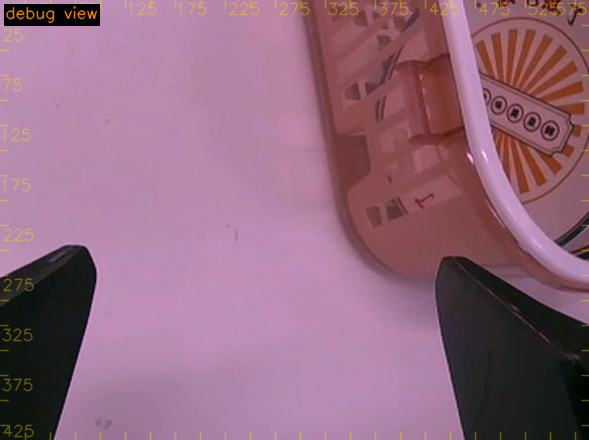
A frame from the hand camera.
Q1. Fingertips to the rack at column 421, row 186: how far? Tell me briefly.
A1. Looks like 9.9 inches.

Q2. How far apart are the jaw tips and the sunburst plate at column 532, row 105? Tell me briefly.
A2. Close to 12.3 inches.

